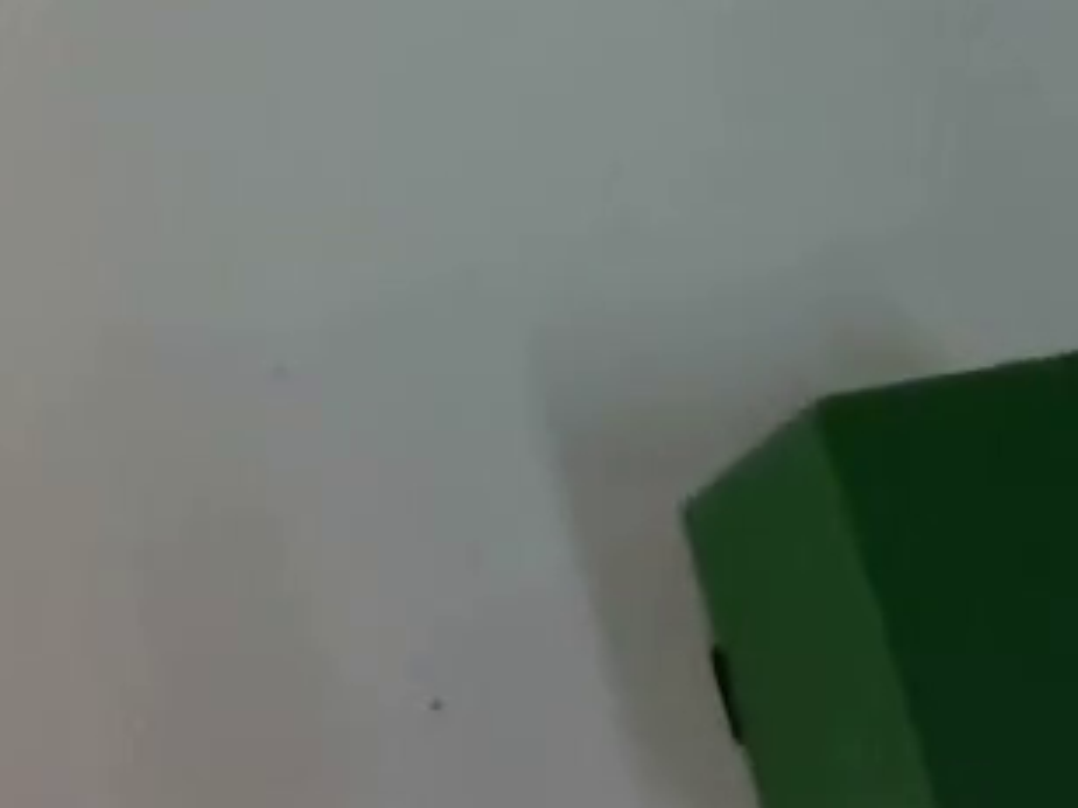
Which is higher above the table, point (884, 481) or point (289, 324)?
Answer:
Point (884, 481)
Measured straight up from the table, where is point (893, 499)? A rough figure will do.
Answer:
2 inches
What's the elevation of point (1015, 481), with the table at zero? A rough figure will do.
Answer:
2 inches
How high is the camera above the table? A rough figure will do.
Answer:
10 inches
